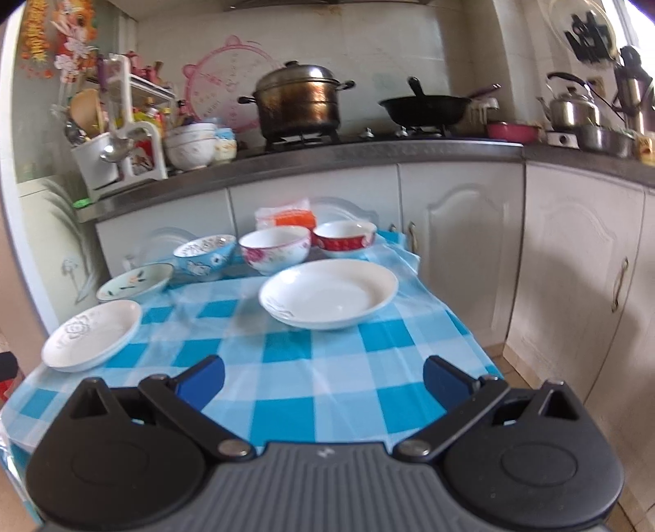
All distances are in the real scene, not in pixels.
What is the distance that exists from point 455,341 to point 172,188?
655mm

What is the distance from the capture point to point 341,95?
104.0 cm

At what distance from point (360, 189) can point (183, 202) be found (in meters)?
0.425

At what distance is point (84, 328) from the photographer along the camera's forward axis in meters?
0.389

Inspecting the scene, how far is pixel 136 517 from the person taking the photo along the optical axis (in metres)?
0.032

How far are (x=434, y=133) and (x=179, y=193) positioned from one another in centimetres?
78.8

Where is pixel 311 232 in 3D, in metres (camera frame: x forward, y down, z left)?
(0.627, -0.111, 0.028)

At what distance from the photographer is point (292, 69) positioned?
70.3 cm

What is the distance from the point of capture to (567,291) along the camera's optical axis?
63.2 cm

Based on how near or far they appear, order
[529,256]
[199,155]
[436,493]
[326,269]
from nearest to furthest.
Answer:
[436,493] < [326,269] < [199,155] < [529,256]

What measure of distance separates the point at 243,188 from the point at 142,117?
1.105 feet

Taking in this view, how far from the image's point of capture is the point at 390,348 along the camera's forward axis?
31.5 cm

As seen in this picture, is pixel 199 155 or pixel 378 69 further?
pixel 378 69

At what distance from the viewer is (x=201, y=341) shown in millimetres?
359

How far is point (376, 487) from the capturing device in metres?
0.045

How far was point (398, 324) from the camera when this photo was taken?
356 millimetres

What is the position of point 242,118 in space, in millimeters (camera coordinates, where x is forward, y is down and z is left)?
(1038, -658, 323)

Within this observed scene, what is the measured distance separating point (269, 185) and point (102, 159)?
41.5cm

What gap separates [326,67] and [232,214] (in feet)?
2.577

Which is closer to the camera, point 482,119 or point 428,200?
point 428,200

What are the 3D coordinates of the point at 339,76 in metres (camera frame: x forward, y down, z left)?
(1.004, -0.830, -0.057)

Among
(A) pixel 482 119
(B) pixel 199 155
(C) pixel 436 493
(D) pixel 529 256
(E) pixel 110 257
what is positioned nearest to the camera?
(C) pixel 436 493
